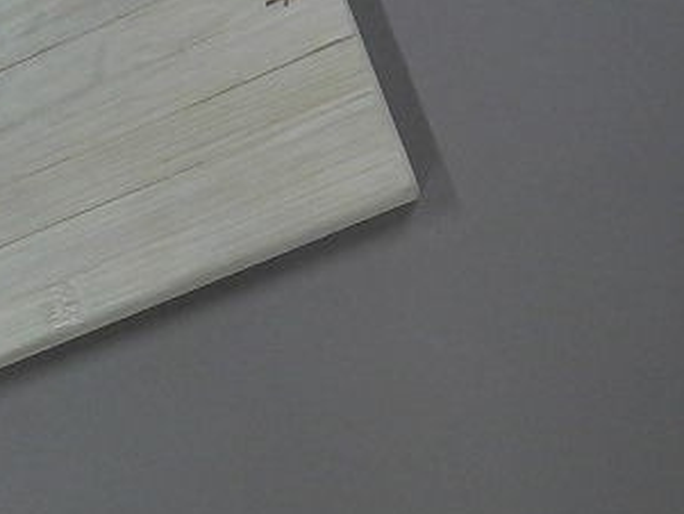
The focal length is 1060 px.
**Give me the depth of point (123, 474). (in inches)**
16.1 in

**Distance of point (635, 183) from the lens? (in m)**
0.394 m

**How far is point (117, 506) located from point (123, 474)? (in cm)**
1.3 cm

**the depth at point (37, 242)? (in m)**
0.411 m

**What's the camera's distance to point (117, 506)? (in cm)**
40.8 cm

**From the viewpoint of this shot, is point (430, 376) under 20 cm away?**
nope

